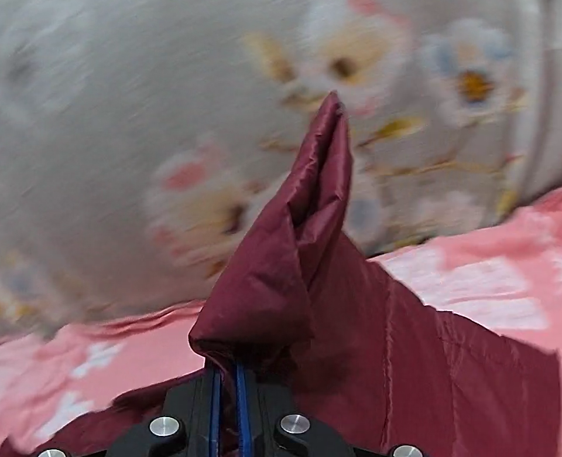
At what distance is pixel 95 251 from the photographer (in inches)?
22.02

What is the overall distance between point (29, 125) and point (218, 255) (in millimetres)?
370

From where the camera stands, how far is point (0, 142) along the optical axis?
0.459 metres

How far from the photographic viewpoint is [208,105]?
449 mm

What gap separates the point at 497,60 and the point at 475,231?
27.9 centimetres

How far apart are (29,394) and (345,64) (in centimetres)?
77.9

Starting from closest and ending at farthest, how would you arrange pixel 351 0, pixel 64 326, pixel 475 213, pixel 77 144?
pixel 351 0
pixel 77 144
pixel 475 213
pixel 64 326

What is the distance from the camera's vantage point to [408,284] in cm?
51.0

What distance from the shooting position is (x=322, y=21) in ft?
1.388

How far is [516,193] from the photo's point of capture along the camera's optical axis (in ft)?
1.678

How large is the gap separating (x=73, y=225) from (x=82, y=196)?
6.5 cm

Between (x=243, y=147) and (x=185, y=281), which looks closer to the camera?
(x=243, y=147)

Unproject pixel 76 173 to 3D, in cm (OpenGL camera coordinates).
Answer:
(-30.3, 9.0, -48.3)

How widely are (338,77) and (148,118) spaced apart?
25.8 cm

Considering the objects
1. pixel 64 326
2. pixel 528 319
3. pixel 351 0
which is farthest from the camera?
pixel 64 326

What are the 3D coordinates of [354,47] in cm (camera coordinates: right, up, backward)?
(10.6, 24.4, -44.2)

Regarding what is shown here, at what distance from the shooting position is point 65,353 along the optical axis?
0.630m

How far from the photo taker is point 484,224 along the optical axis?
553 mm

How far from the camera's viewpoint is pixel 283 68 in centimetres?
44.3

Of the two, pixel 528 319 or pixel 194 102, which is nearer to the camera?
pixel 528 319

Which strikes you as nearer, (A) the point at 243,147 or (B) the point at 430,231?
(A) the point at 243,147

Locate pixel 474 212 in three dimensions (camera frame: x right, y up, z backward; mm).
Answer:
(326, 34, -548)

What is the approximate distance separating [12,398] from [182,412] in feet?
2.266
